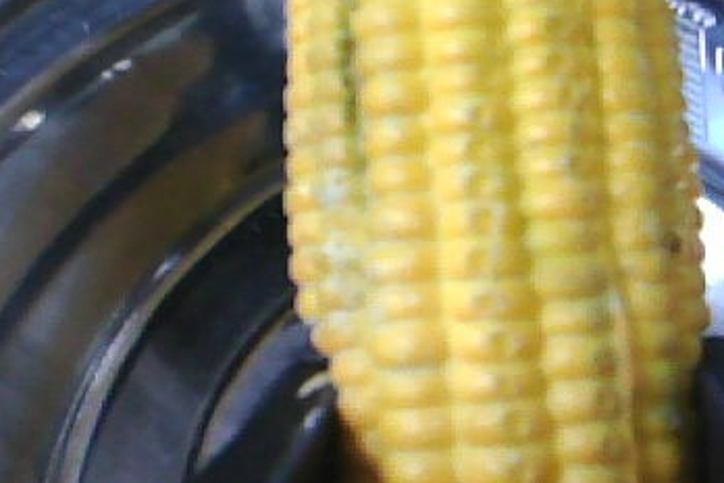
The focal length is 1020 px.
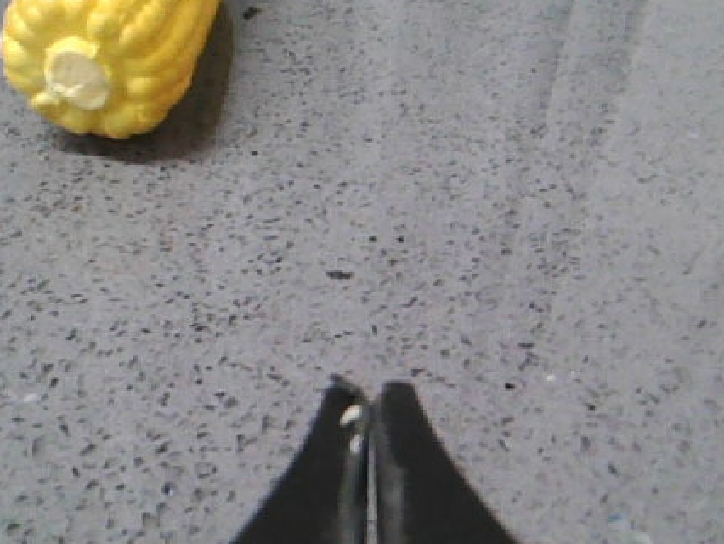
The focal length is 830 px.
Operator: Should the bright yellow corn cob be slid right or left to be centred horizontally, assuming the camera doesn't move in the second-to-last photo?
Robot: left
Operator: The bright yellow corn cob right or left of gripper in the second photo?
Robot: left
